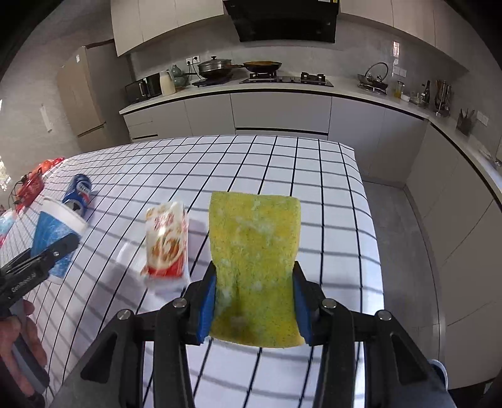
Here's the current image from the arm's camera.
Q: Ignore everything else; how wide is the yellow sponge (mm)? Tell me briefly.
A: Close to 43 mm.
